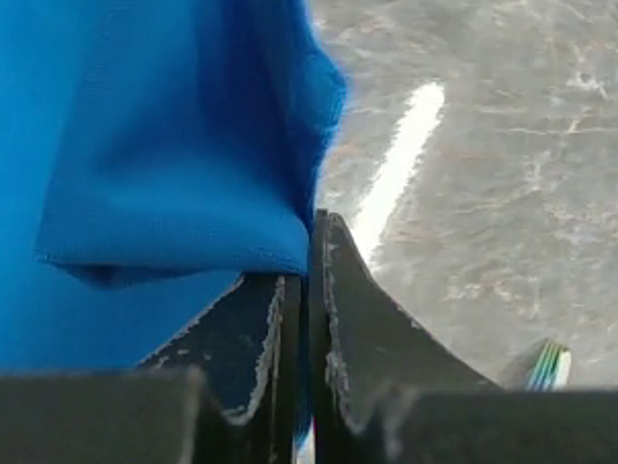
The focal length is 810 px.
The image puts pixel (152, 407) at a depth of 3.5 cm.
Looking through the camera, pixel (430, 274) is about 52.0 cm away.
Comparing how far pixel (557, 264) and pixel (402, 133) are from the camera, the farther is pixel (557, 264).
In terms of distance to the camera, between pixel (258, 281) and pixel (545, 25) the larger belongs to pixel (545, 25).
